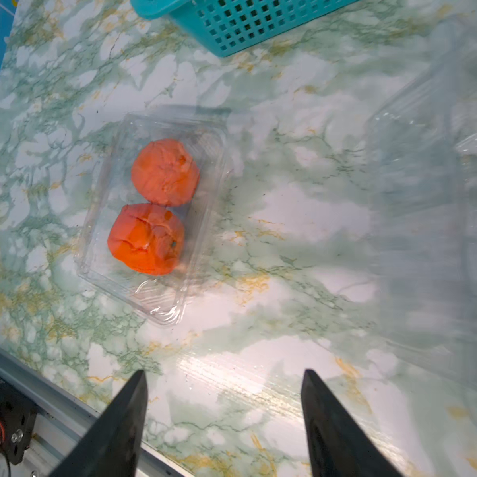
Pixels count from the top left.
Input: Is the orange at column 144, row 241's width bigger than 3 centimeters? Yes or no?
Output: yes
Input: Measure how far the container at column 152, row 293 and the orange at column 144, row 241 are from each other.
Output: My estimate is 7.9 centimeters.
